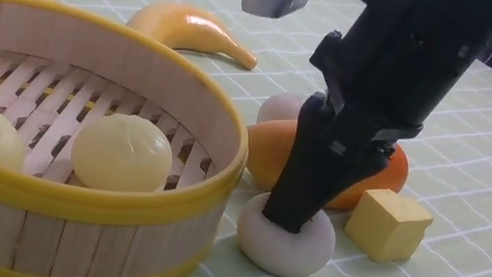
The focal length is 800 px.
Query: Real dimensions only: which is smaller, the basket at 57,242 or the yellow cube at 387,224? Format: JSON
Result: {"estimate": "yellow cube"}
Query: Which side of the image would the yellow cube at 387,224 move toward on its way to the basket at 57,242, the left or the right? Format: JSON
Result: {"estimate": "left"}
